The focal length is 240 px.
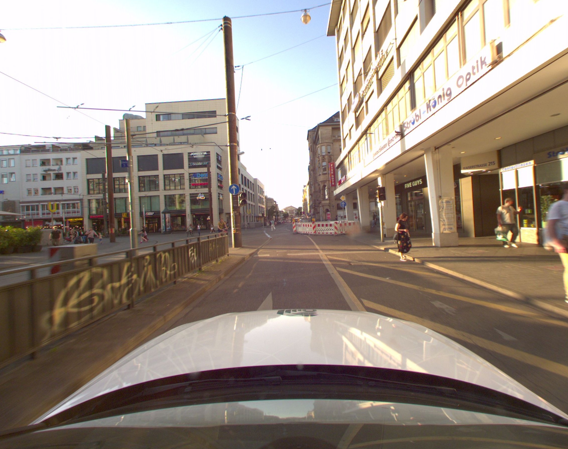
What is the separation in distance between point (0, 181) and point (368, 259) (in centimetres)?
8002

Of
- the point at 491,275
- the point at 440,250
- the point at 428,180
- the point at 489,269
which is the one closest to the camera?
the point at 491,275

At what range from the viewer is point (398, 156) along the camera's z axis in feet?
36.8

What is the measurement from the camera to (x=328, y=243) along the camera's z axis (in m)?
14.6

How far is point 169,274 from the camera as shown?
5.37 metres

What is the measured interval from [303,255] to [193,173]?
4823 centimetres

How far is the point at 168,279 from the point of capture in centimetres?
531

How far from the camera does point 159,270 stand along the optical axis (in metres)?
5.03

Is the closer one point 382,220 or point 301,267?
point 301,267

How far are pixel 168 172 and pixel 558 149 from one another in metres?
56.8

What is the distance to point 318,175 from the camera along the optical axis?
2037 inches

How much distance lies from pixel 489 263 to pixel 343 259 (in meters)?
4.14

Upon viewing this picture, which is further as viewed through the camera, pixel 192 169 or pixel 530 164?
pixel 192 169

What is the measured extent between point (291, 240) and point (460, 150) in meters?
11.0

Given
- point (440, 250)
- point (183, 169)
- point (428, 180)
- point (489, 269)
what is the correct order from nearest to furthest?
1. point (489, 269)
2. point (440, 250)
3. point (428, 180)
4. point (183, 169)

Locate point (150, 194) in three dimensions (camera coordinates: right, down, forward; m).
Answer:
(-28.41, -6.35, 52.80)

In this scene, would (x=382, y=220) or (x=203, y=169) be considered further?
(x=203, y=169)

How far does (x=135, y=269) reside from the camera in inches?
167

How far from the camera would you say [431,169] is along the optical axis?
985cm

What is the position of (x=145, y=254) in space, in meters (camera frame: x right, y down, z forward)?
(-2.50, 0.53, 4.49)

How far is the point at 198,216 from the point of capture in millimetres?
64834

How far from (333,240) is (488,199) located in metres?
8.73

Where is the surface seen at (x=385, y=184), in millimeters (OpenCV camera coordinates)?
(6672, -2623, 15669)
